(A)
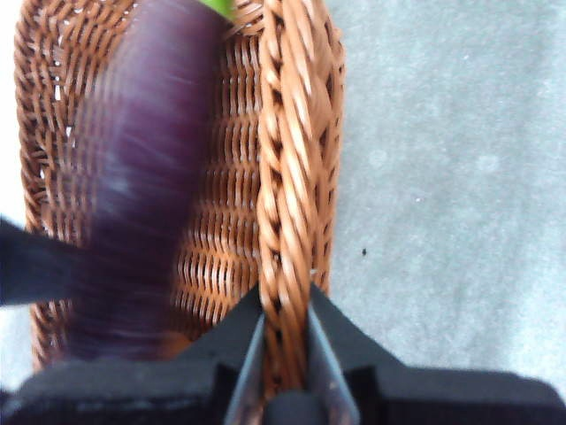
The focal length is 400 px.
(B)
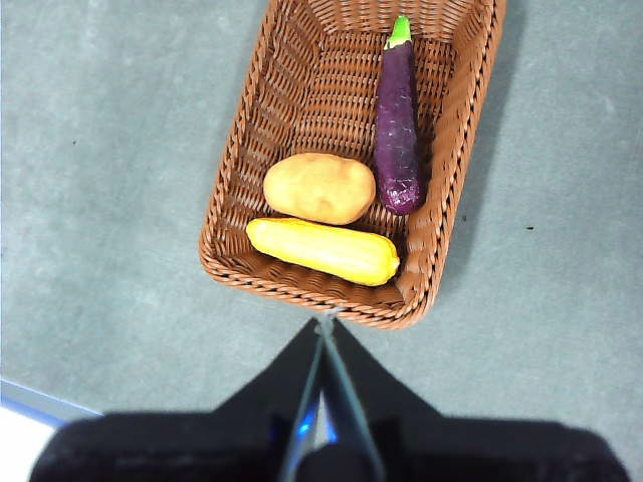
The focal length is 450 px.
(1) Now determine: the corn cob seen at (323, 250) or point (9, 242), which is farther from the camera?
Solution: point (9, 242)
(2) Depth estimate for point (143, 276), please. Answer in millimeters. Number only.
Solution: 438
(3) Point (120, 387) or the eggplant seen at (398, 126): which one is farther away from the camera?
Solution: point (120, 387)
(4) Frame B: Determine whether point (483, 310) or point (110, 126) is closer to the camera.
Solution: point (483, 310)
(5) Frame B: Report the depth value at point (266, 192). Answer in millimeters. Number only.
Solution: 364
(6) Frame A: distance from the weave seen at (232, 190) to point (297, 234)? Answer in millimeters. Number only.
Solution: 95
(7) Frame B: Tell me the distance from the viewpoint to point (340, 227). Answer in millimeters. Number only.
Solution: 393
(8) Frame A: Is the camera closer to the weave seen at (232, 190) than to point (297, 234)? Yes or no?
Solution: No
